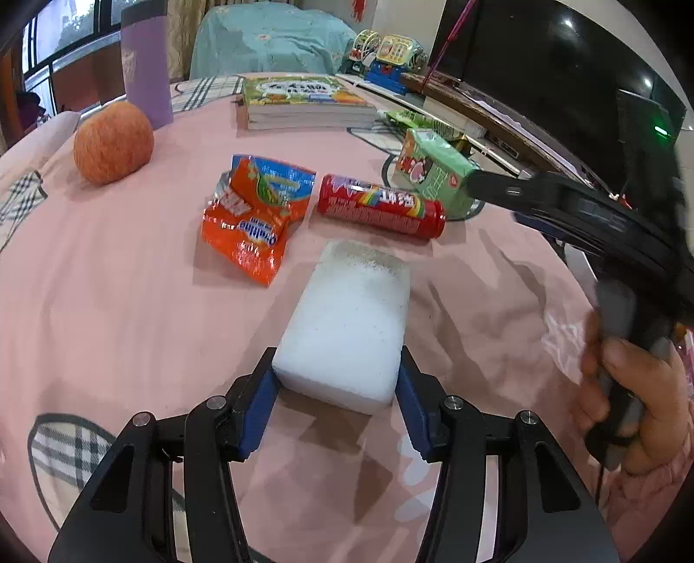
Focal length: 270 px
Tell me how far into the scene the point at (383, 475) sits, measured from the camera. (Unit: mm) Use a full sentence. Measured from the camera, the point at (383, 475) is 98 millimetres away.
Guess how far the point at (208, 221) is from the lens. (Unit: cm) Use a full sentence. The z-distance from the camera to the point at (208, 221) is 13.5 centimetres.
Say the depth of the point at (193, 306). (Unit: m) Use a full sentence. The camera sees the point at (193, 306) at a depth of 0.132 metres.
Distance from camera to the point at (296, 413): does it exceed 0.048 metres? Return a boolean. true
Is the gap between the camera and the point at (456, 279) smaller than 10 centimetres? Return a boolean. false
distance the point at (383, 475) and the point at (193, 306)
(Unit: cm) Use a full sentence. The vector from the point at (383, 475) to the point at (193, 306) has a length of 12.9 centimetres.
